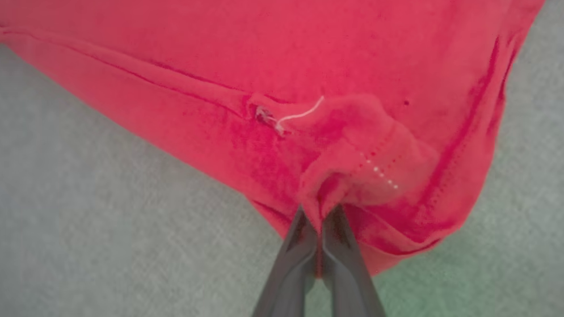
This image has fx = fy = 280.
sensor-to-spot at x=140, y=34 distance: 160 millimetres
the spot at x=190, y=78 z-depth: 147 millimetres
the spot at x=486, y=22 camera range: 117 millimetres
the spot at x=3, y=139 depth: 181 millimetres
